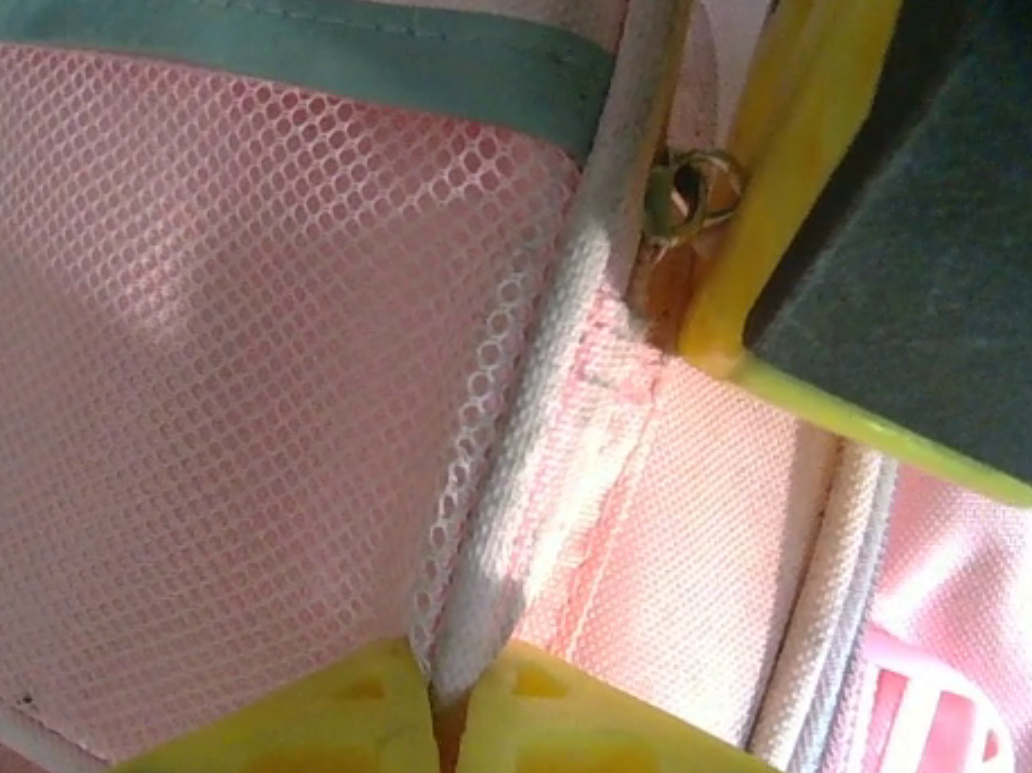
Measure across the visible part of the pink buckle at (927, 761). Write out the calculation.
True size: about 2.0 cm
Edges: (864, 757), (1015, 768)
Apparent size = sqrt((1015 - 864)^2 + (768 - 757)^2) = 151 px
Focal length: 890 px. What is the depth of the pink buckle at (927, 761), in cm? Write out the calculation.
Distance from the camera = focal length * true size / apparent size = 890 * 2.0 / 151 = 11.8 cm
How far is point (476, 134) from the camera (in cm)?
8.5
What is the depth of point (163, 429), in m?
0.108
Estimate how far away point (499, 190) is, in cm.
8.5
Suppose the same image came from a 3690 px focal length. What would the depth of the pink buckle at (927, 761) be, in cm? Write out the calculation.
Distance from the camera = focal length * true size / apparent size = 3690 * 2.0 / 151 = 48.9 cm
